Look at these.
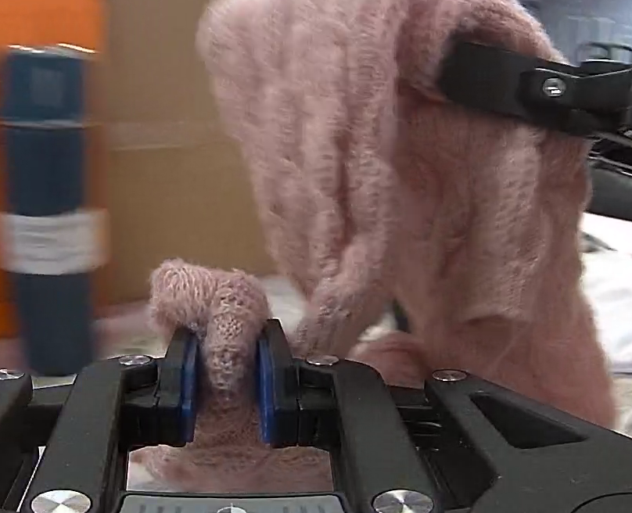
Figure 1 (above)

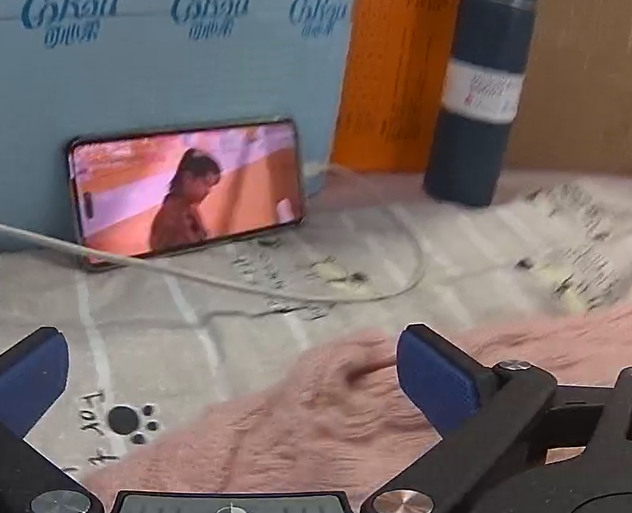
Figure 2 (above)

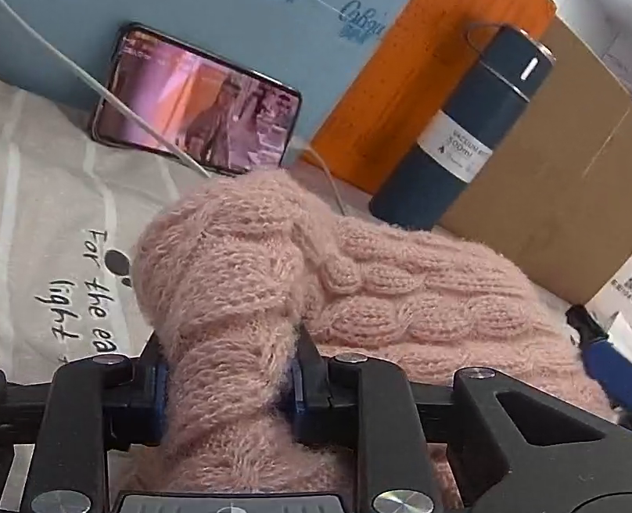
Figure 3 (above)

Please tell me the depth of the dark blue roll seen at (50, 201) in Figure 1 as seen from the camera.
34 cm.
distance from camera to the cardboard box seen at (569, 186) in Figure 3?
72 cm.
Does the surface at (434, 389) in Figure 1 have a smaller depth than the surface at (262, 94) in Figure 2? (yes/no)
Yes.
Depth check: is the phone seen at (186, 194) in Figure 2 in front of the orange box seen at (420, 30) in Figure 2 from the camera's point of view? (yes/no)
Yes.
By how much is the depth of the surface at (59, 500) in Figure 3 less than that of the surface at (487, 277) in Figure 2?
28 cm.
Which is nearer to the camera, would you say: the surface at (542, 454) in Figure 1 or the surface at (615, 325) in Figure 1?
The surface at (542, 454) in Figure 1.
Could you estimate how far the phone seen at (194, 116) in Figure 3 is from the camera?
37 cm.
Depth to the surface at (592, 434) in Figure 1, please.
8 cm.
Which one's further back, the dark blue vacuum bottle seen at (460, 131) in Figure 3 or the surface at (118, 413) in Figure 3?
The dark blue vacuum bottle seen at (460, 131) in Figure 3.
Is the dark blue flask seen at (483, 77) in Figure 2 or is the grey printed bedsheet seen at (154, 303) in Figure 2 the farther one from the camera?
The dark blue flask.
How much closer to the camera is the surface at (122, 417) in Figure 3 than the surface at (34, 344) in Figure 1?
27 cm.
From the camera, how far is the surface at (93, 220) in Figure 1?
36 cm.
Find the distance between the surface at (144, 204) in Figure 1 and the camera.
49 cm.
